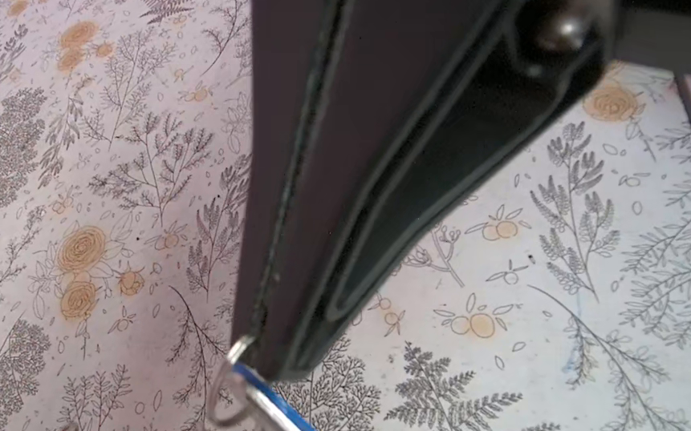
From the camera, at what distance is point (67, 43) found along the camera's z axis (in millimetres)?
520

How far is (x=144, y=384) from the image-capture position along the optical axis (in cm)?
29.4

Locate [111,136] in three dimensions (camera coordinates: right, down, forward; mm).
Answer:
(-200, -63, 424)

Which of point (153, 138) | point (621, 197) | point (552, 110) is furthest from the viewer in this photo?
point (153, 138)

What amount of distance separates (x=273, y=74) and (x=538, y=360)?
246mm

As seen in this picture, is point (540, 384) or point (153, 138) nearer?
point (540, 384)

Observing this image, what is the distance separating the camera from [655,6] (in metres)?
0.101

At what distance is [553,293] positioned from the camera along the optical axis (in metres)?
0.309

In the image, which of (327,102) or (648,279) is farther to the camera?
(648,279)

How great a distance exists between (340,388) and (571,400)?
101 mm

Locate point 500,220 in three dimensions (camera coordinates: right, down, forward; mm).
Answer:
(79, 4, 337)

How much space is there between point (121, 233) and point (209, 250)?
0.074m

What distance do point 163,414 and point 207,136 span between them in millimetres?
205

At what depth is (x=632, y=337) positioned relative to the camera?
11.53 inches

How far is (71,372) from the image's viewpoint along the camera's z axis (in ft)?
0.988

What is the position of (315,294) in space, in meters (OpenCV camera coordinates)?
(-0.005, 0.011, 0.081)

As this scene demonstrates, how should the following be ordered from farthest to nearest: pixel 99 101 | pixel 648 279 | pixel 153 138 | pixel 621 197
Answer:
pixel 99 101 → pixel 153 138 → pixel 621 197 → pixel 648 279

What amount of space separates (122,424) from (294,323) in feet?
0.818

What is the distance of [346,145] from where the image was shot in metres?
0.075

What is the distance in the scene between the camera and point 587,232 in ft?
1.074

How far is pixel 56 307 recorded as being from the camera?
33.0 centimetres

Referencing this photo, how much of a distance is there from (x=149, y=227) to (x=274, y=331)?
30.7 centimetres

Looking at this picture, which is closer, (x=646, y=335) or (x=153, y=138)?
(x=646, y=335)
